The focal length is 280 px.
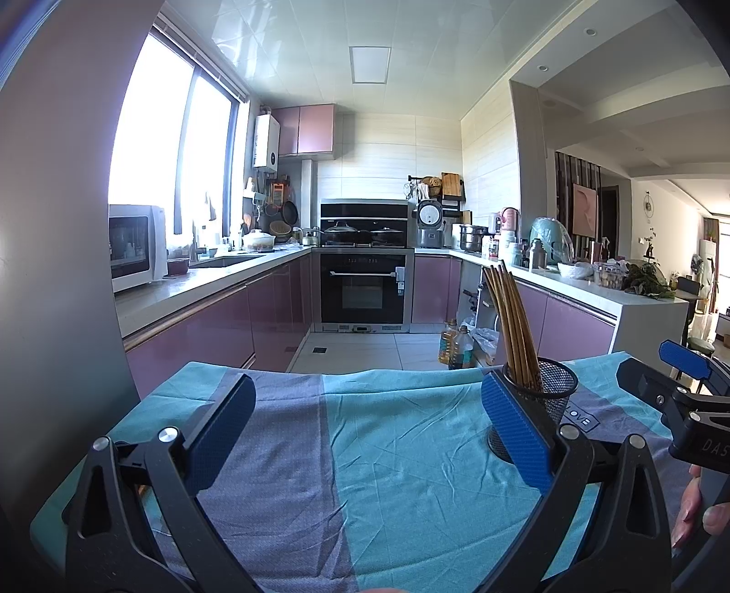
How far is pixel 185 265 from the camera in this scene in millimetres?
897

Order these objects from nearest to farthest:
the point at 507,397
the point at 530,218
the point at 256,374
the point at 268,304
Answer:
the point at 507,397, the point at 256,374, the point at 268,304, the point at 530,218

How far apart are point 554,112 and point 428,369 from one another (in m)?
2.679

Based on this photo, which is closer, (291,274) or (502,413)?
(502,413)

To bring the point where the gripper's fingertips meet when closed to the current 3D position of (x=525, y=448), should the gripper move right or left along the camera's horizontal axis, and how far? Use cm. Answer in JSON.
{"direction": "right", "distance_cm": 5.2}

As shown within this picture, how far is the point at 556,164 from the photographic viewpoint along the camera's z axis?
2672mm

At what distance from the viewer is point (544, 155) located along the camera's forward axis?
1.544 meters

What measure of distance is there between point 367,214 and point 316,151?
2.631 ft

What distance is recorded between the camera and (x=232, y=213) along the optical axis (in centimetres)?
206.3

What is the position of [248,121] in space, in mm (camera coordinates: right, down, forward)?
(-1018, -1486, 1913)

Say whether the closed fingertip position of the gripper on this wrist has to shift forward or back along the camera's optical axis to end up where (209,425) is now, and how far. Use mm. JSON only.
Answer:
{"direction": "back", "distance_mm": 59}

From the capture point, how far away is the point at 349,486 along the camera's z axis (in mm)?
214

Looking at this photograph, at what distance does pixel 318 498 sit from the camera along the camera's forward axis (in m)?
0.197

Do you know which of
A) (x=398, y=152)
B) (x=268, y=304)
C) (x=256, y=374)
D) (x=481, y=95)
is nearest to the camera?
(x=256, y=374)

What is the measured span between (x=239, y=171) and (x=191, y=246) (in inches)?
41.20

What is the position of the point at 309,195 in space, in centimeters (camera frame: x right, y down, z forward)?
(-58.9, -101.3, 267.8)

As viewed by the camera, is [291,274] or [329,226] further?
[329,226]

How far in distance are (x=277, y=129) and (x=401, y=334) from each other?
2.265 metres

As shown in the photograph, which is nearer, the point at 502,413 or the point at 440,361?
the point at 502,413

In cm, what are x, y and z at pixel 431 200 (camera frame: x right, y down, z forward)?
(62.8, -92.8, 261.4)

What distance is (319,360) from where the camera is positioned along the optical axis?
78.05 inches

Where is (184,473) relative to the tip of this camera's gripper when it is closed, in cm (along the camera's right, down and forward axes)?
(-5.2, 1.6, -7.6)

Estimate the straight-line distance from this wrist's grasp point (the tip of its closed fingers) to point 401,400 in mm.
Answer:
246

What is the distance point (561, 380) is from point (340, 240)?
2385 millimetres

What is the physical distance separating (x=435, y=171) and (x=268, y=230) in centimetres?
180.3

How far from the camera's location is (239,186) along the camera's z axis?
2.015 meters

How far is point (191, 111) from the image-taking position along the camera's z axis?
1.280 metres
